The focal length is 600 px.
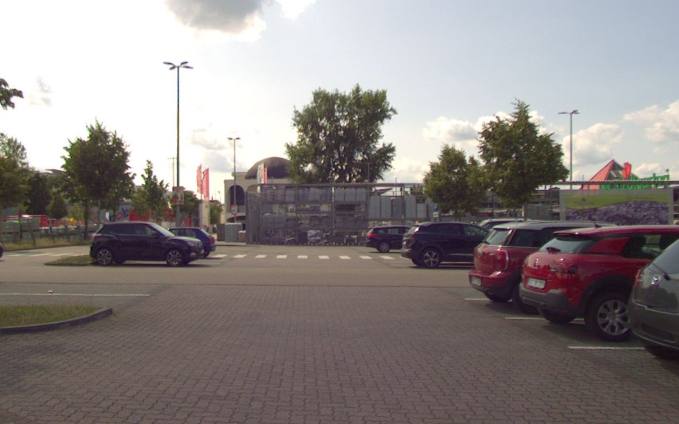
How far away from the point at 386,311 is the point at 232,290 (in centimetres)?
459

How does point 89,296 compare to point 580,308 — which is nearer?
point 580,308

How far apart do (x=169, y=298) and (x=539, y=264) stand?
282 inches

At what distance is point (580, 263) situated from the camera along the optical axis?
8.36 meters

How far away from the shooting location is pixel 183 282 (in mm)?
15392

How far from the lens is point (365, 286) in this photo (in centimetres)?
1511

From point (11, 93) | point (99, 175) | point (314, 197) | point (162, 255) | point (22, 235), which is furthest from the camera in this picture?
point (314, 197)

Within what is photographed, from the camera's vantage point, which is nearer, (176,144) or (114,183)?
(114,183)

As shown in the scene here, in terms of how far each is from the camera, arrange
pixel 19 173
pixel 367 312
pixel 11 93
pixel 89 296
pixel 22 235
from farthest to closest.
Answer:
1. pixel 22 235
2. pixel 19 173
3. pixel 89 296
4. pixel 367 312
5. pixel 11 93

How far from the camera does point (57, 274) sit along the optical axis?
17153 millimetres

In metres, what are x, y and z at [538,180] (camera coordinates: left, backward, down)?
(-7.66, -24.82, -1.22)

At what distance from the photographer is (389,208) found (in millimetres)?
47923

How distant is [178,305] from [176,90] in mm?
32155

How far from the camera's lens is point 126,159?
24.2 metres

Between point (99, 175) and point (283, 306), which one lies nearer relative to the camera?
point (283, 306)

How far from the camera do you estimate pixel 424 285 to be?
15.6 metres

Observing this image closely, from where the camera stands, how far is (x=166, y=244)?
20930 mm

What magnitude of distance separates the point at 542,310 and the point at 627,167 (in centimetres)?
7481

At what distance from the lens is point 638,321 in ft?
22.2

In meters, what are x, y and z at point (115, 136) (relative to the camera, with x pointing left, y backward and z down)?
(9.35, -24.16, -3.08)

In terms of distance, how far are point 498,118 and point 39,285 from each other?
17702 mm

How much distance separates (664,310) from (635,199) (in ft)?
152

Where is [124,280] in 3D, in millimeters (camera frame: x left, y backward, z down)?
(5808, -15703, 1806)
